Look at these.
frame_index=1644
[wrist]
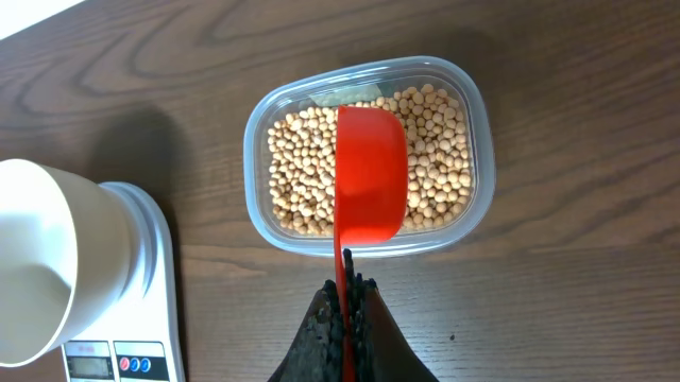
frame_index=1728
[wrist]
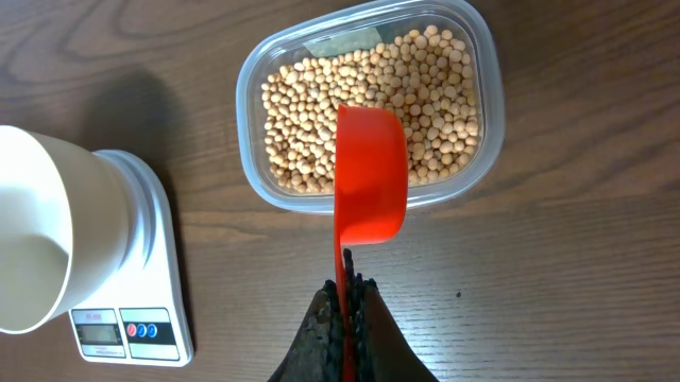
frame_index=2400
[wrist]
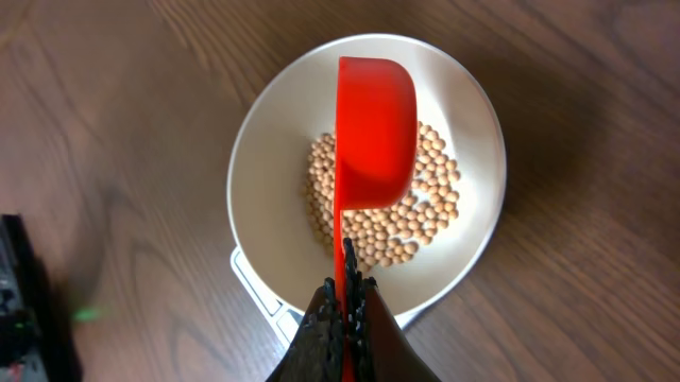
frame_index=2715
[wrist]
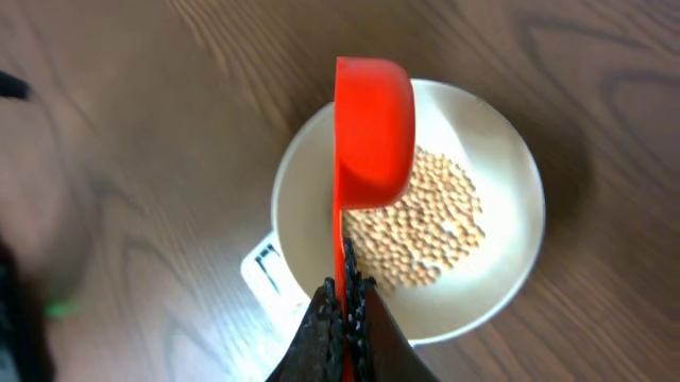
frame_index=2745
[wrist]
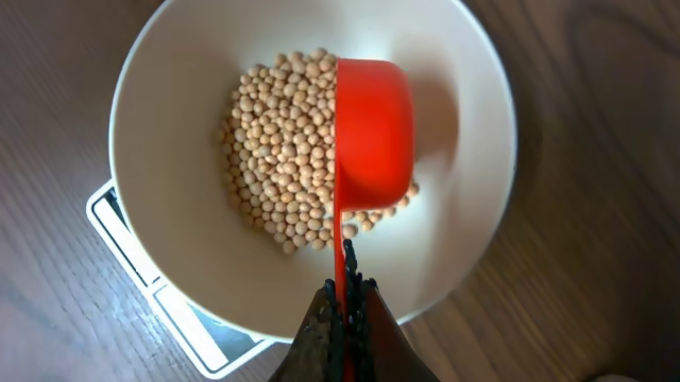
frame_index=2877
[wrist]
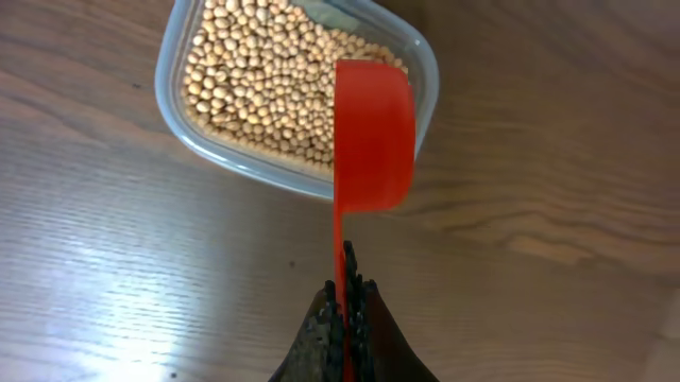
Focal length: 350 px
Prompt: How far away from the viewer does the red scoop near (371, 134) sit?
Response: Roughly 4.3 inches from the viewpoint.

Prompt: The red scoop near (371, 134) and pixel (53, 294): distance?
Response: They're about 11.0 inches apart.

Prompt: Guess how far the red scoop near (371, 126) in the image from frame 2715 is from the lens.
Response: 4.2 inches from the camera.

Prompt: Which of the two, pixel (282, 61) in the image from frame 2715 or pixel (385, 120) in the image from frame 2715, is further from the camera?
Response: Pixel (282, 61) in the image from frame 2715, by depth.

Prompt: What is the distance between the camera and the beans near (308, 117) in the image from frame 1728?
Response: It's 9.2 inches away.

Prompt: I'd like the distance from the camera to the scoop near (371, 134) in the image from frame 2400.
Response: I'd say 4.2 inches.

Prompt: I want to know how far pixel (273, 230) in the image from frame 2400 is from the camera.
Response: Approximately 9.4 inches.

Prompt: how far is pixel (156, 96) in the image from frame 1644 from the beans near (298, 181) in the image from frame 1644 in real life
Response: Just about 9.1 inches.

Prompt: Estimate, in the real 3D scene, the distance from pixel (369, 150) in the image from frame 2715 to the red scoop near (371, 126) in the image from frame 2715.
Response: About 0.3 inches.

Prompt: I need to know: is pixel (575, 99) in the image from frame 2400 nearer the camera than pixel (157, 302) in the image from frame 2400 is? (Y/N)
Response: Y.

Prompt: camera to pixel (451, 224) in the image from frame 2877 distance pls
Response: That's 13.0 inches.

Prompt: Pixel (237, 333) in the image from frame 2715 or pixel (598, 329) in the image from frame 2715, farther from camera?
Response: Pixel (237, 333) in the image from frame 2715 is more distant.

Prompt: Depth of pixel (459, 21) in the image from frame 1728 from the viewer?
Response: Looks like 7.3 inches.

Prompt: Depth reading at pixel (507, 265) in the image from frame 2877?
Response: I'd say 14.1 inches.

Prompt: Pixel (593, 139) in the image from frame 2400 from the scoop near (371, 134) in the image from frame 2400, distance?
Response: About 8.2 inches, straight-line.

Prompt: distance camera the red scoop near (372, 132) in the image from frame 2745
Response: Roughly 4.3 inches from the viewpoint.

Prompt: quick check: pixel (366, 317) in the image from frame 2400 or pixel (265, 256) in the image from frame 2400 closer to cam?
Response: Pixel (366, 317) in the image from frame 2400 is the nearer one.

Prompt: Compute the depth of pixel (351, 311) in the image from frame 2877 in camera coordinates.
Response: Approximately 3.1 inches.

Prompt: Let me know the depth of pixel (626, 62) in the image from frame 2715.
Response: It's roughly 11.2 inches from the lens.

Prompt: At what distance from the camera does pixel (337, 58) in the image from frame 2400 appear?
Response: About 8.6 inches from the camera.

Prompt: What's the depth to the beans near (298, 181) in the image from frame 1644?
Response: Looks like 9.7 inches.

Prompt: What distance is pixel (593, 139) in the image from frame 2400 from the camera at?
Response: Looks like 9.1 inches.

